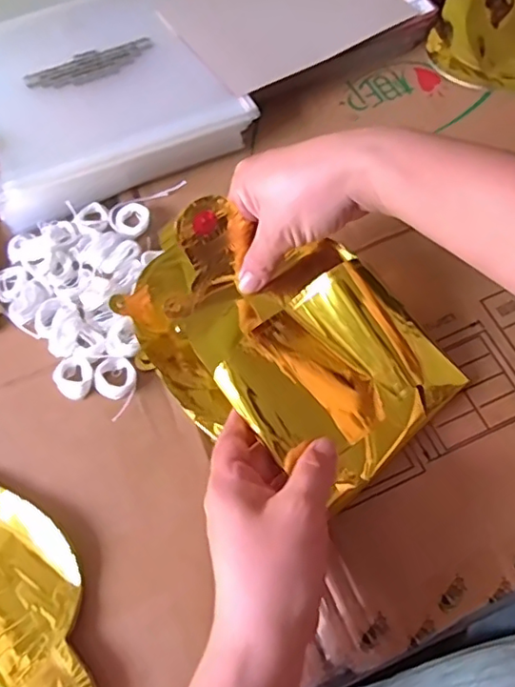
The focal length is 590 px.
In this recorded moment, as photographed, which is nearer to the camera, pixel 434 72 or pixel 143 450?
pixel 143 450

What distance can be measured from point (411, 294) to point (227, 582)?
246 mm

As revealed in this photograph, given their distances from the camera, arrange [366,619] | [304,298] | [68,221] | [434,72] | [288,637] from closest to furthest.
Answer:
[288,637] < [366,619] < [304,298] < [68,221] < [434,72]

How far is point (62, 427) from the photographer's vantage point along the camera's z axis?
0.40m

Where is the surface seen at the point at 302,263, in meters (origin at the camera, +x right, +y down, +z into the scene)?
(0.031, -0.055, 0.404)

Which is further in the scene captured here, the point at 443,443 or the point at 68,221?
the point at 68,221

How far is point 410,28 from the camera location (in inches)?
20.81

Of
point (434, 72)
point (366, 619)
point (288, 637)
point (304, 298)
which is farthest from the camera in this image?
point (434, 72)

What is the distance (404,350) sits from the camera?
1.248ft

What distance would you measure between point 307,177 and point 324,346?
0.11 m

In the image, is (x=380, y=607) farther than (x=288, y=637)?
Yes

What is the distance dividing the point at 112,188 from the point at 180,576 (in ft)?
0.98

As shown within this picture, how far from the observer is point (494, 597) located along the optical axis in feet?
1.14

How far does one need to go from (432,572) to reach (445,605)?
0.062 feet

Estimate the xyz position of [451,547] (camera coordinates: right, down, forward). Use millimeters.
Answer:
(119, 124, 361)

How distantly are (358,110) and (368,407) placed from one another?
0.29 meters

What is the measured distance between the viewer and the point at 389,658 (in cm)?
33.7

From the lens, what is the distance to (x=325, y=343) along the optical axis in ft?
1.26

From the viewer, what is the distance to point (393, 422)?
371mm

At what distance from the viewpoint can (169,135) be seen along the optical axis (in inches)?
18.90

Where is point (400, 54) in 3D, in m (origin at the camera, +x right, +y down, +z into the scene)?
(0.134, -0.272, 0.544)

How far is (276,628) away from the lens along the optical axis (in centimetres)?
26.8

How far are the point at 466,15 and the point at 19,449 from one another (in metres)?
0.54
